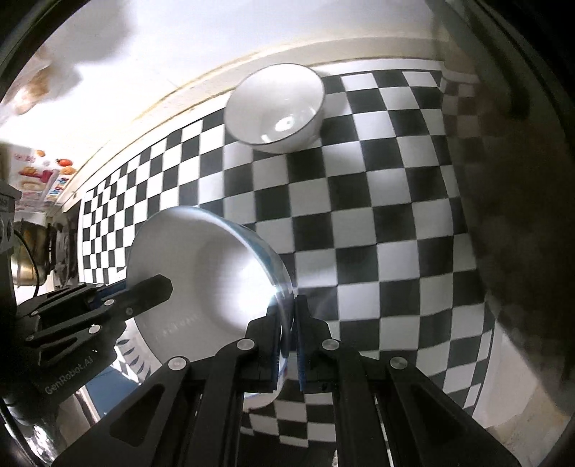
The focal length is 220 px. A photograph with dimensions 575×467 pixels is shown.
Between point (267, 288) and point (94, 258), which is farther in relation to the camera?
point (94, 258)

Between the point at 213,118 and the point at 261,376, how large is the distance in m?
0.346

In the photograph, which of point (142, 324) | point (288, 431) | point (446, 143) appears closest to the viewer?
point (142, 324)

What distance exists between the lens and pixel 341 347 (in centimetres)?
7.5

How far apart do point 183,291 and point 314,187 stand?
0.557 ft

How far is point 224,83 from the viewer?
0.884 feet

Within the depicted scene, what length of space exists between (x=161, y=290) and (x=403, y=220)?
225 mm

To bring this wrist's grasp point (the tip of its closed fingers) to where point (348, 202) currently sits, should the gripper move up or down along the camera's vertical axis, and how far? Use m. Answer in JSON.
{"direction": "up", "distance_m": 0.081}

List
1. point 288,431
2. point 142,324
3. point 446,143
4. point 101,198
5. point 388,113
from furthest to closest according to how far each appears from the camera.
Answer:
point 101,198
point 288,431
point 388,113
point 446,143
point 142,324

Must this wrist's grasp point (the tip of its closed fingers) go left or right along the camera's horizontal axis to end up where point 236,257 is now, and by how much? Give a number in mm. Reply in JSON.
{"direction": "left", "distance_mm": 37}

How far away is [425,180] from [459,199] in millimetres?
45

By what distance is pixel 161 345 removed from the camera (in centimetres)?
13.1

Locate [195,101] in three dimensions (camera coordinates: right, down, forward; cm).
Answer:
(-15.4, -24.3, 30.0)

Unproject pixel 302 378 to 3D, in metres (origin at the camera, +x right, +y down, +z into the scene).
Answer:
(0.006, 0.047, 0.068)

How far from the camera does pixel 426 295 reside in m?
0.195

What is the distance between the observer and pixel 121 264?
36.2cm

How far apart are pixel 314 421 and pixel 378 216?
27.2cm

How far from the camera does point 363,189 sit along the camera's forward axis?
0.727ft

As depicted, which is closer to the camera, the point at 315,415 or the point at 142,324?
the point at 142,324

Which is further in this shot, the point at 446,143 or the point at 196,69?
the point at 196,69

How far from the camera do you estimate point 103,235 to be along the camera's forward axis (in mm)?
399

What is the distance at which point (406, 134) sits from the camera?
0.204 m

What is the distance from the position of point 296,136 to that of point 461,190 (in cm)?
17.8

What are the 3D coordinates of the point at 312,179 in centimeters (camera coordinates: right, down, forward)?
(2.9, -7.2, 24.0)

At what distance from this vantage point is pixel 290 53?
0.220 m

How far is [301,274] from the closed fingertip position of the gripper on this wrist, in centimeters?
11.3

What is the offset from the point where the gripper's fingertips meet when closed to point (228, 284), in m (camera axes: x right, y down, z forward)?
(-0.044, -0.007, 0.032)
